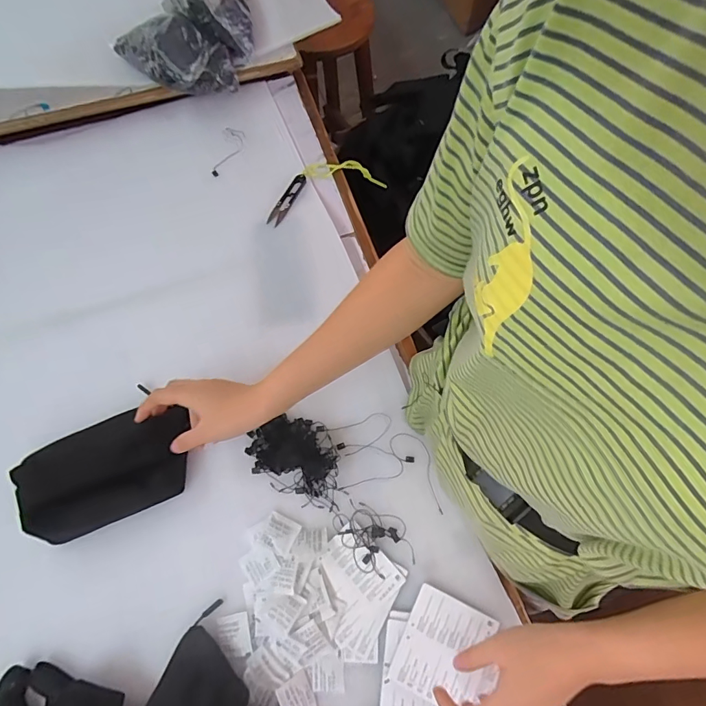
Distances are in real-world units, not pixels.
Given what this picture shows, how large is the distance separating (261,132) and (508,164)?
1.974 feet

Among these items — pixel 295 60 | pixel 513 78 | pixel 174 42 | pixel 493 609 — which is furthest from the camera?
pixel 295 60

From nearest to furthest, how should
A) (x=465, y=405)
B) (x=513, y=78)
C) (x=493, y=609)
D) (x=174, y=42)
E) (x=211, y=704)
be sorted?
(x=513, y=78) < (x=465, y=405) < (x=211, y=704) < (x=493, y=609) < (x=174, y=42)

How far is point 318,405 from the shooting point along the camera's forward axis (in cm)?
56.9

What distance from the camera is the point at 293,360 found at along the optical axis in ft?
1.44

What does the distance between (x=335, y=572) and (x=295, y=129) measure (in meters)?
0.66

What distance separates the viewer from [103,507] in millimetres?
496

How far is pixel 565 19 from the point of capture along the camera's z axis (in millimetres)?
184

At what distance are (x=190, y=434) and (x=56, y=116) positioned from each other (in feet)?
1.87

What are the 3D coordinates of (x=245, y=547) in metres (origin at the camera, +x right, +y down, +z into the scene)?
(-0.125, 0.227, 0.520)

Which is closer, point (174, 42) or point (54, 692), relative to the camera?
point (54, 692)

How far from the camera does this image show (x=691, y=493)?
7.99 inches

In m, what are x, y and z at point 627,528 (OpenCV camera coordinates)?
(0.151, 0.097, 0.244)

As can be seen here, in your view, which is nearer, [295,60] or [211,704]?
[211,704]

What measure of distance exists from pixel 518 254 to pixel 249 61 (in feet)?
2.24

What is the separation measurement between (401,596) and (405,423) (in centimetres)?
19.4

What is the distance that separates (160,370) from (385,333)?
321 millimetres

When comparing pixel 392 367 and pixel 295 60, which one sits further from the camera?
pixel 295 60

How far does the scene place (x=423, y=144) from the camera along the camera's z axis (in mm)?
881

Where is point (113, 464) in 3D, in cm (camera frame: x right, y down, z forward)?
(-26.2, 12.2, 48.9)

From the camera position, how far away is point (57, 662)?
0.49 metres

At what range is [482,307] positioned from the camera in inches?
10.35

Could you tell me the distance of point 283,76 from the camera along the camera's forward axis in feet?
2.48
